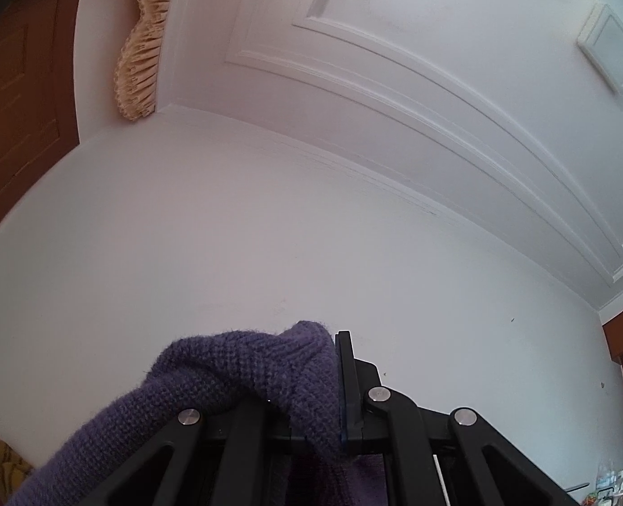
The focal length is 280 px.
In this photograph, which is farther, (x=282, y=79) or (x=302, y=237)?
(x=282, y=79)

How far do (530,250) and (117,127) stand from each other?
3115mm

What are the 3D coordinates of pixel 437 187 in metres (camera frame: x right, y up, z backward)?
(0.824, 0.440, -1.666)

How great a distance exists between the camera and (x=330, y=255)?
1.118m

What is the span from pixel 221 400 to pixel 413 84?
1.739 metres

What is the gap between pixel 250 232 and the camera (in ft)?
3.495

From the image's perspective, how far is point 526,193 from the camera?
4.948 feet

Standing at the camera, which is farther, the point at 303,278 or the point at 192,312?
the point at 303,278

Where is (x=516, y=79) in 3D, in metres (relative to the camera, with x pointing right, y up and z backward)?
(1.230, 1.102, -1.108)

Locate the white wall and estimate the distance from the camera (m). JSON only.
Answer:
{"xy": [279, 220], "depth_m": 1.160}

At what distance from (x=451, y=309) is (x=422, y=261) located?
0.918 feet

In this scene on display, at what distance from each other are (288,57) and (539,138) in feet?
5.571

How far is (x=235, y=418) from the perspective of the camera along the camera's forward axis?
74mm

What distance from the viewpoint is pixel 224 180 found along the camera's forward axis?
1223 mm

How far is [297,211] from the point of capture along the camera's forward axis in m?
1.230

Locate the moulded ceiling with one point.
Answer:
(459, 39)

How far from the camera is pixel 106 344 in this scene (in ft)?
2.021

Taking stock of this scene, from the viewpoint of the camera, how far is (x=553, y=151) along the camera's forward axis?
1.267 m

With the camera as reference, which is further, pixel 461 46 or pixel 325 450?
pixel 461 46
